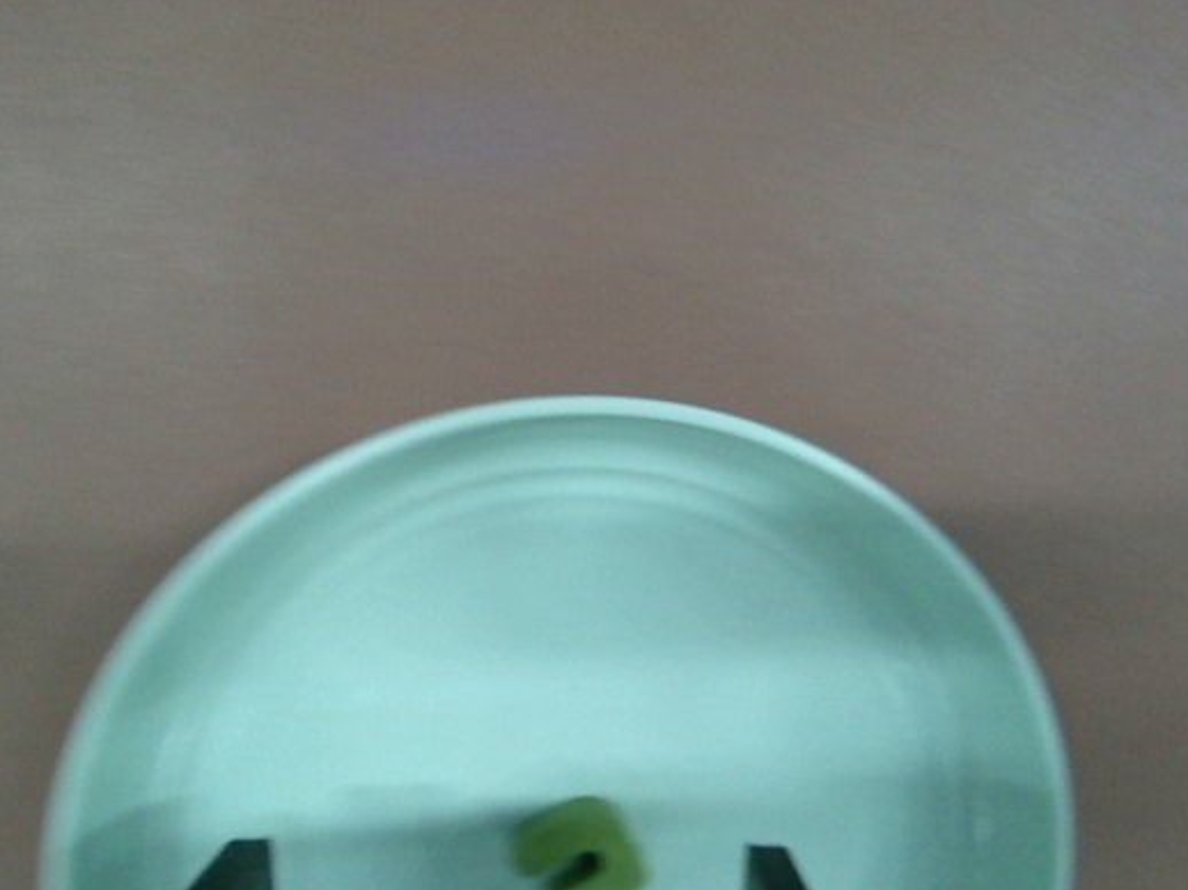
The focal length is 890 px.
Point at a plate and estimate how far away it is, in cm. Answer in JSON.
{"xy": [505, 611], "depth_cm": 18.0}
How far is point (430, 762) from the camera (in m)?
0.18
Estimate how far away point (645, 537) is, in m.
0.18
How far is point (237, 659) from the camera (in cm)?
17.0
